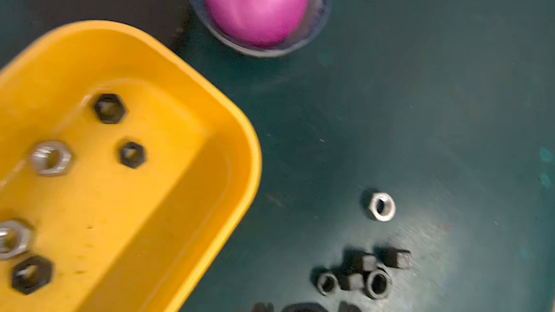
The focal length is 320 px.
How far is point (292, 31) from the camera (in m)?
0.266
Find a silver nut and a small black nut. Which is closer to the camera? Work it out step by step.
Silver nut: pixel (8, 239), depth ≈ 22.5 cm
Small black nut: pixel (107, 105), depth ≈ 25.6 cm
Depths: 22.5 < 25.6
Closer to the camera: silver nut
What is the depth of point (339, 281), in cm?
28.2
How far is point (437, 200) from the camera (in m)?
0.326
